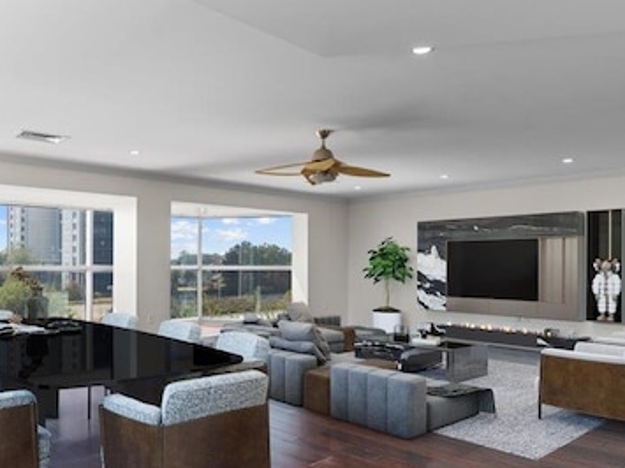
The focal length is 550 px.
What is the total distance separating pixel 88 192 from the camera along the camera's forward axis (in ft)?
23.5

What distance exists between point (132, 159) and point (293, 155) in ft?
6.46

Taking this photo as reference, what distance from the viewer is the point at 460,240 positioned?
9.17m

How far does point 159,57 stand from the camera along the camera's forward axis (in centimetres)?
338

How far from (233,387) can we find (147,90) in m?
2.54

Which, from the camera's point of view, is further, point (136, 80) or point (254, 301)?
point (254, 301)

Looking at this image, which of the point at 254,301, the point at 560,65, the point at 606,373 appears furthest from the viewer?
the point at 254,301

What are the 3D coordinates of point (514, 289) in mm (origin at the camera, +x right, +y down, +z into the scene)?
(3042, 853, 8461)

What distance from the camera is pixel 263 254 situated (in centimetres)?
1033

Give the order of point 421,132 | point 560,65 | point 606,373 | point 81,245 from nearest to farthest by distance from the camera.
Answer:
point 560,65 → point 606,373 → point 421,132 → point 81,245

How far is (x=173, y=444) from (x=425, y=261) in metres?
7.79

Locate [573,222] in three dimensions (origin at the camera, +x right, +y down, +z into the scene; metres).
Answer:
(3.62, -0.14, 7.91)

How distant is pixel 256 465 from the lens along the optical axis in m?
2.52

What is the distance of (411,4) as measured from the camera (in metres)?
2.27

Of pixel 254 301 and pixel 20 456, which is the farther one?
pixel 254 301

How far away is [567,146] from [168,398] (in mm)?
5321

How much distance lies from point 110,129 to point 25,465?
349cm

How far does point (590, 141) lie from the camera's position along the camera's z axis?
5.81 metres

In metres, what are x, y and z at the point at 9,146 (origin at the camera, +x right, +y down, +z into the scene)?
(-3.34, -0.95, 5.92)

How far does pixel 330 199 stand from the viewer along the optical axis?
34.7 ft

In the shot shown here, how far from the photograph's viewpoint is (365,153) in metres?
6.37

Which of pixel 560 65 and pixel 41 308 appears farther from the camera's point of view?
pixel 41 308

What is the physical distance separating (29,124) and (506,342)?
22.7 ft
